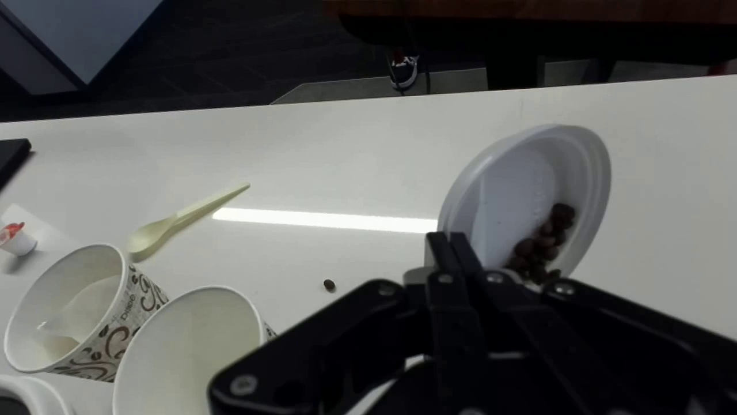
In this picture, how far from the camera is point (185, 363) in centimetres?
26.3
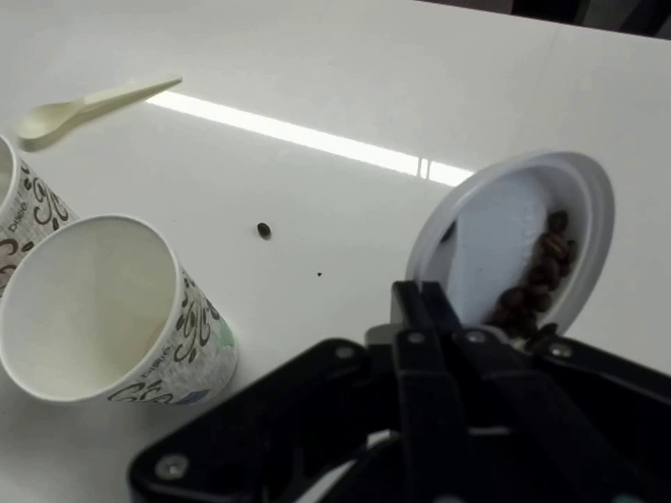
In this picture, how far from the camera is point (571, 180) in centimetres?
18.2
